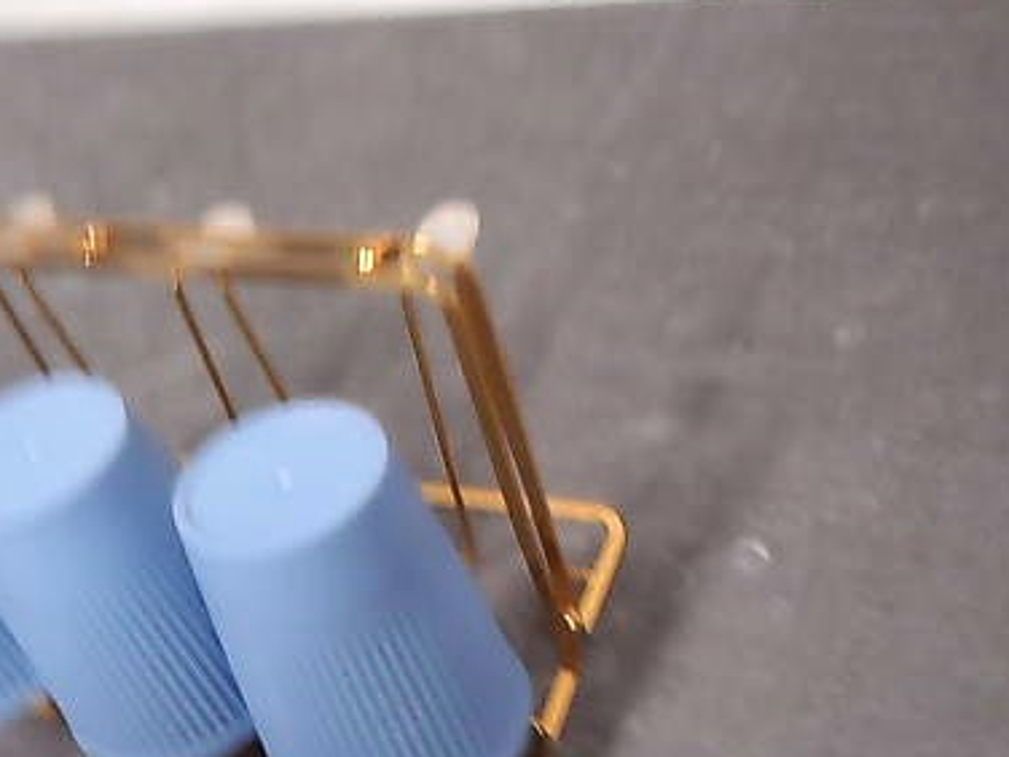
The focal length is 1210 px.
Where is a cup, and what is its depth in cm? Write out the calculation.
Location: (385, 683)
Edges: (238, 680), (456, 558)
Size in the image = sqrt((456 - 238)^2 + (680 - 558)^2) = 250 px
Actual size ≈ 6.4 cm
Distance = focal length * actual size / size in the image = 1210 * 6.4 / 250 = 31.0 cm
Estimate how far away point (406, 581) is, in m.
0.30
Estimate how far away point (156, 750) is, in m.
0.38
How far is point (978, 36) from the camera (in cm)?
60.0
